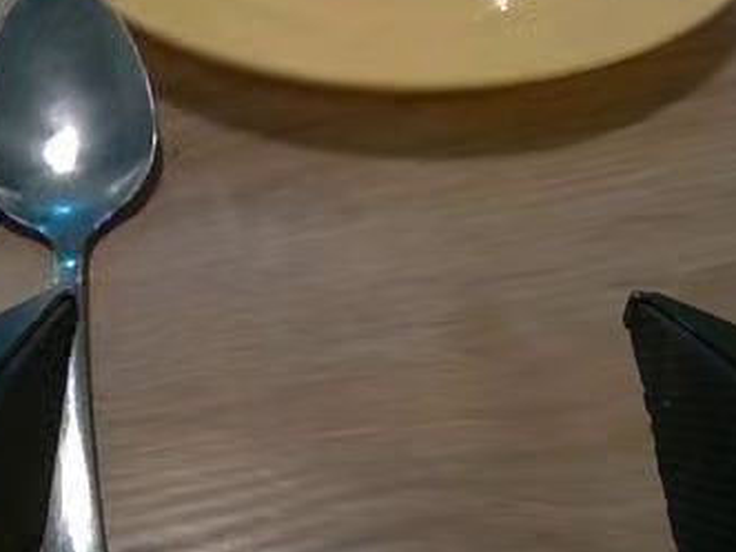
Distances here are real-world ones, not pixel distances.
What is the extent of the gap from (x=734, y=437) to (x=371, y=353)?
7.0cm

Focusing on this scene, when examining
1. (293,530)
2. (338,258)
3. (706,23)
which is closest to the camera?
(293,530)

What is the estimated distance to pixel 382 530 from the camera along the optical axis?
0.430ft

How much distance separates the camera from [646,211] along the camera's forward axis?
0.171m

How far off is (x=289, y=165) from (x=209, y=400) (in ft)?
0.172

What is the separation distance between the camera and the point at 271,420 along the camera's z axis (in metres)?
0.139

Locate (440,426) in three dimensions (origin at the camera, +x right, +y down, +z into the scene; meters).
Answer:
(0.011, 0.023, 0.142)

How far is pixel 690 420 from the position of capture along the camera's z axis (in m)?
0.094

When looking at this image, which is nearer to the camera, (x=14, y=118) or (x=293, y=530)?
(x=293, y=530)

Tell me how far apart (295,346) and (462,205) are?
44 millimetres

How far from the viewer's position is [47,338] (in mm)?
90

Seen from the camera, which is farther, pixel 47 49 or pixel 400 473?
pixel 47 49

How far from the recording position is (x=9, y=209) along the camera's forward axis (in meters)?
0.154

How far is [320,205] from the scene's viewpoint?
16.7 centimetres

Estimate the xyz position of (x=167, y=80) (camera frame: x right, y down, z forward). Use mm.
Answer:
(-42, -41, 184)

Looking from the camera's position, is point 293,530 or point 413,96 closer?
point 293,530

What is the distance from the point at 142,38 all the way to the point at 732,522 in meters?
0.151

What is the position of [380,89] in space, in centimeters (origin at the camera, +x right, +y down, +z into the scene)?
(0.2, -3.9, 18.7)

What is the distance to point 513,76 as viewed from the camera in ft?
0.561

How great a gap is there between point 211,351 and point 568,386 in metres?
0.057

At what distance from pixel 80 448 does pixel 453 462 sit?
0.181 feet

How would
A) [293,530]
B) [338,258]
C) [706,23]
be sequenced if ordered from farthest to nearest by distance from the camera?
[706,23]
[338,258]
[293,530]

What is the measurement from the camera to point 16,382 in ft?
0.264
